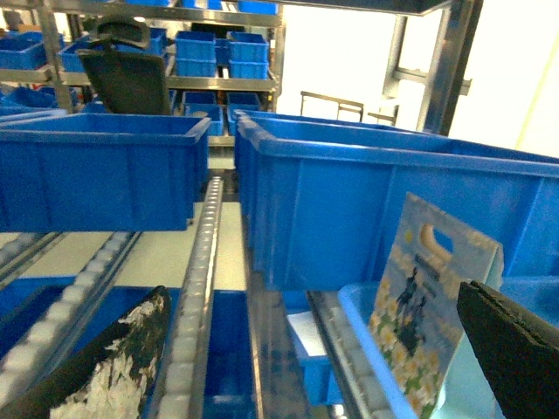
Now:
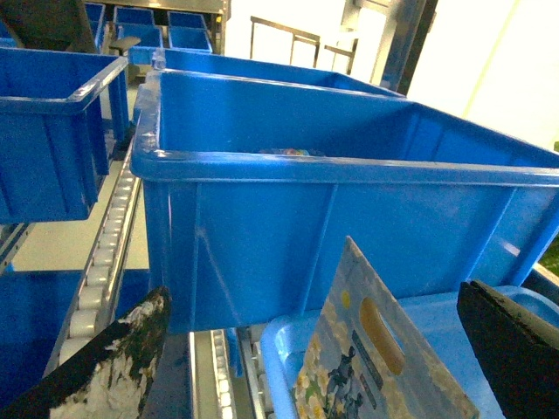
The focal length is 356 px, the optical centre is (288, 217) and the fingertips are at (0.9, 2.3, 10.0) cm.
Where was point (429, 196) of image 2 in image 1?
[469, 182]
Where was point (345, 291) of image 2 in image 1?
[408, 230]
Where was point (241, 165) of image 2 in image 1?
[331, 146]
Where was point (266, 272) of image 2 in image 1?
[343, 240]
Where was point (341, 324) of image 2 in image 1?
[406, 256]
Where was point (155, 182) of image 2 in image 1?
[274, 157]
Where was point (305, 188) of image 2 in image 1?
[373, 169]
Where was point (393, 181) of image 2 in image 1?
[438, 165]
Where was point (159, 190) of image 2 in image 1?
[274, 165]
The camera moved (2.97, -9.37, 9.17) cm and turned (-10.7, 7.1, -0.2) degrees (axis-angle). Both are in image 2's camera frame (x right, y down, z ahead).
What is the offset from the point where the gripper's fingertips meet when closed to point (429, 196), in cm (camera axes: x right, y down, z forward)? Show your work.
In image 1: (469, 182)
Lens distortion: small
Without the rotation = (469, 182) rotated by (10.7, -7.1, 0.2) degrees = (422, 117)
Disparity in y = 117 − 196 = -79 px
Pixels from centre = 117 − 217 = -100 px
Depth = (focal length × move down − pixels from centre × move ahead) ÷ disparity = (356 × (-9.37) − (-100) × 9.17) ÷ (-79) = (-3335.72 − (-917)) ÷ (-79) = -2418.72 ÷ (-79) = 30.6 cm
Right of the camera = (x − centre x) × depth ÷ focal length = (429 − 288) × 30.6 ÷ 356 = 12.1 cm
Down from the camera = (y − centre y) × depth ÷ focal length = (196 − 217) × 30.6 ÷ 356 = -1.8 cm
From the fingertips = (right, down, depth) − fingertips = (12.1, -1.8, 30.6) − (0.9, 2.3, 10.0) = (11.2, -4.1, 20.6) cm
Between the fingers? no
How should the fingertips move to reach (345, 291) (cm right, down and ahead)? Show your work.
In image 1: (408, 230)
Lens distortion: small
Without the rotation = (408, 230) rotated by (10.7, -7.1, 0.2) degrees = (362, 164)
Disparity in y = 164 − 291 = -127 px
Pixels from centre = 164 − 217 = -53 px
Depth = (focal length × move down − pixels from centre × move ahead) ÷ disparity = (356 × (-9.37) − (-53) × 9.17) ÷ (-127) = (-3335.72 − (-486.01)) ÷ (-127) = -2849.71 ÷ (-127) = 22.4 cm
Right of the camera = (x − centre x) × depth ÷ focal length = (345 − 288) × 22.4 ÷ 356 = 3.6 cm
Down from the camera = (y − centre y) × depth ÷ focal length = (291 − 217) × 22.4 ÷ 356 = 4.7 cm
From the fingertips = (right, down, depth) − fingertips = (3.6, 4.7, 22.4) − (0.9, 2.3, 10.0) = (2.7, 2.4, 12.4) cm
Between the fingers? no
